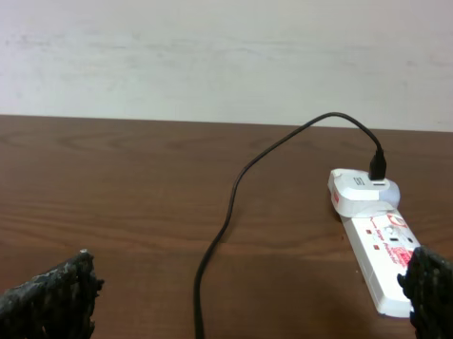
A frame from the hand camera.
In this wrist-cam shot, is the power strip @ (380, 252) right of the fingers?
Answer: Yes.
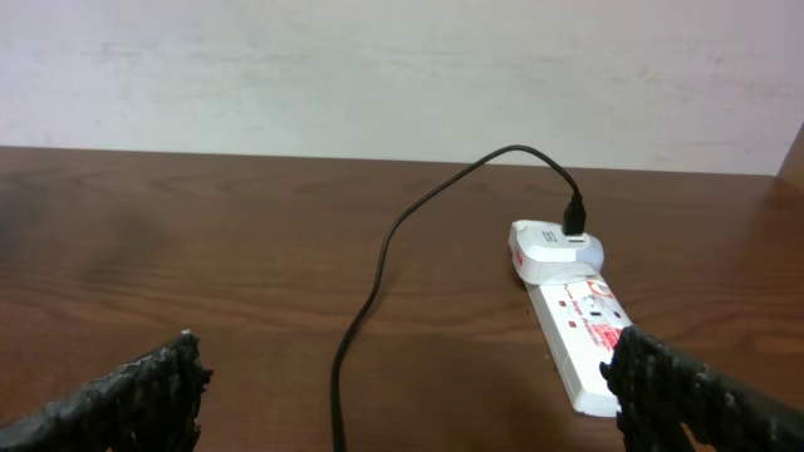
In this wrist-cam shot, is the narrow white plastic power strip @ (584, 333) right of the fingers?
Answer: Yes.
